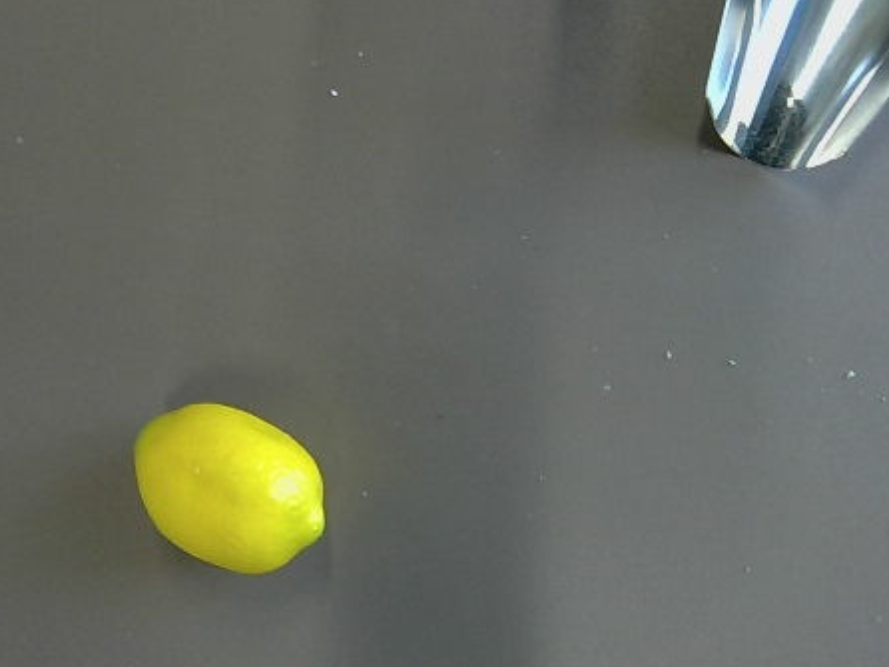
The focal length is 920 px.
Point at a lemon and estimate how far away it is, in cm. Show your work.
Position in the image: (232, 488)
Edges: (136, 441), (319, 533)
Size in the image = √((319 - 136)² + (533 - 441)²) = 205 px
Physical size ≈ 8.8 cm
Depth = focal length × physical size / size in the image = 920 × 8.8 / 205 = 39.5 cm
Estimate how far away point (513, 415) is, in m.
0.419
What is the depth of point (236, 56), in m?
0.456
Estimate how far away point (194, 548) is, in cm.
38.5
